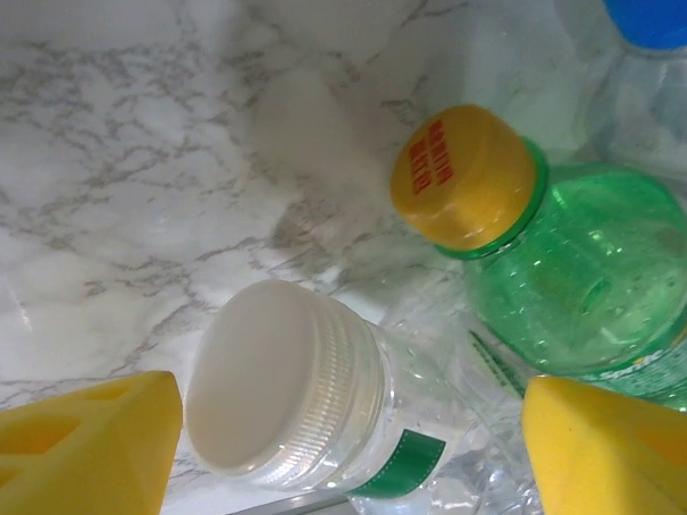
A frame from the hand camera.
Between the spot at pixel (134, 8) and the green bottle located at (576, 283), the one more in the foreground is the spot at pixel (134, 8).
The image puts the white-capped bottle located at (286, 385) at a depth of 9 cm.
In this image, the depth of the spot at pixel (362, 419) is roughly 9 cm.
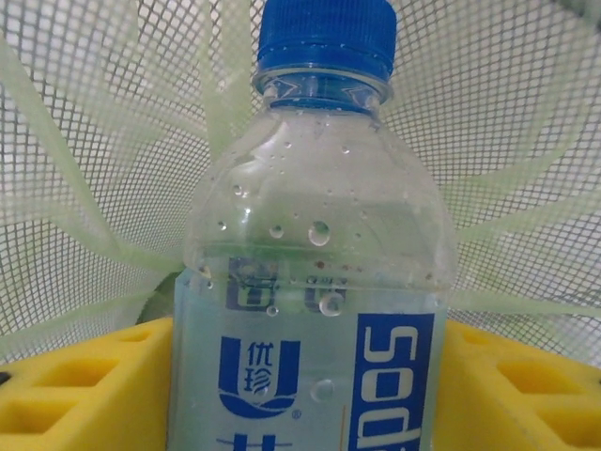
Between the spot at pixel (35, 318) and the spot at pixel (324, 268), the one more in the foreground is the spot at pixel (324, 268).
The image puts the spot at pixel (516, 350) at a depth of 7 cm.
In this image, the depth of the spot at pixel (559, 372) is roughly 7 cm.
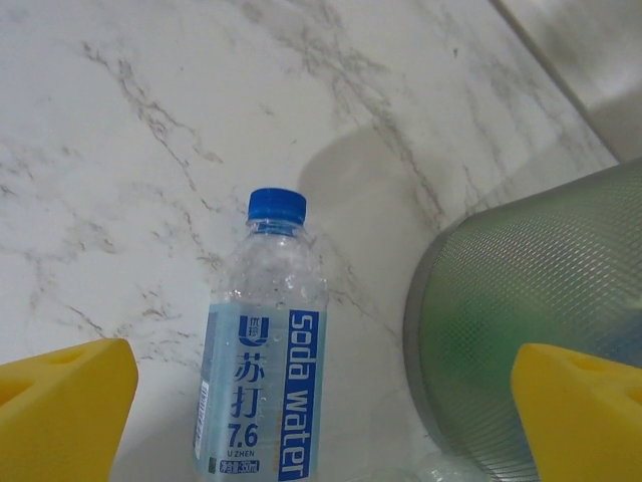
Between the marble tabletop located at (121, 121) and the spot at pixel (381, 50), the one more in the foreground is the marble tabletop located at (121, 121).
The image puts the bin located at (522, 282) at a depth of 20 cm.
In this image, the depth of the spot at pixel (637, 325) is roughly 15 cm.
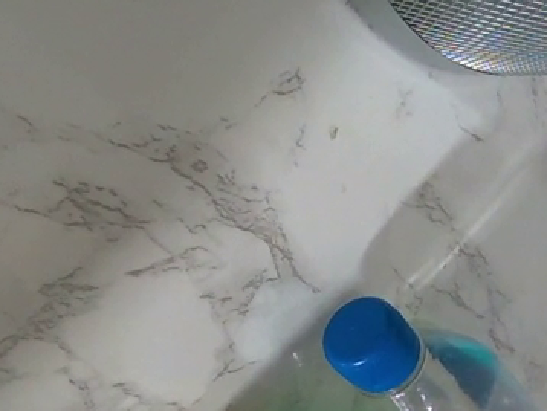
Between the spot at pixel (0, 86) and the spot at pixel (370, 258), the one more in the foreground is the spot at pixel (0, 86).
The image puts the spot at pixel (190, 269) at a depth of 20 cm.
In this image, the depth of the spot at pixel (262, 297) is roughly 22 cm.
